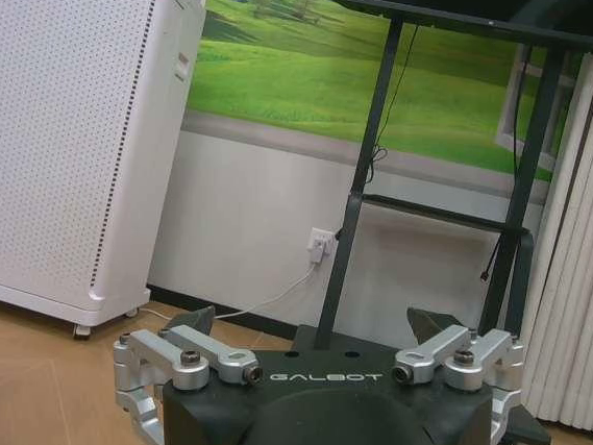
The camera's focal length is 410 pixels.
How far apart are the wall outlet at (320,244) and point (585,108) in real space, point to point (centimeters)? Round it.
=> Approximately 95 cm.
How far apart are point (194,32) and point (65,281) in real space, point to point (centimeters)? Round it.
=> Approximately 84 cm.
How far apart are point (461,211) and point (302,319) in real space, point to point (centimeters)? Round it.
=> Approximately 70 cm.
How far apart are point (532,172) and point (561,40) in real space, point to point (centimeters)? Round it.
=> Approximately 39 cm.
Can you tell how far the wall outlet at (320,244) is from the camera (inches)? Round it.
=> Somewhere near 59 in.
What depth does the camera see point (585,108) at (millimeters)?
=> Point (585,108) sits about 1272 mm away.
